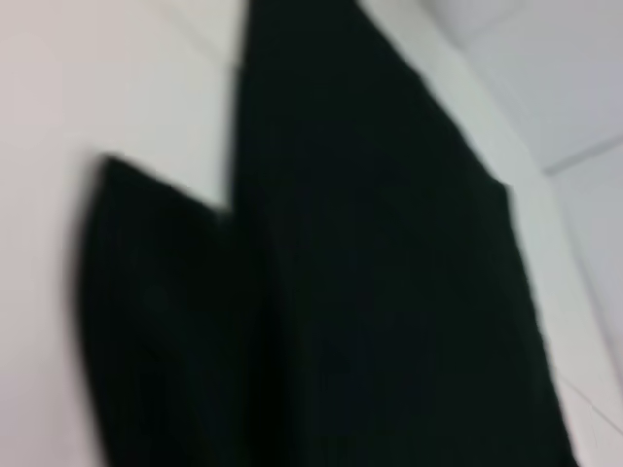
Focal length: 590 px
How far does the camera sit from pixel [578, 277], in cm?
113

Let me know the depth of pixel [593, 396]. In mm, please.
861

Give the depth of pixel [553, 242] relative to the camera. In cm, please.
108

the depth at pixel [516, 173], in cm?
106

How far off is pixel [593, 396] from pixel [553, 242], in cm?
31

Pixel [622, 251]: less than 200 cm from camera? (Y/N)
Y.

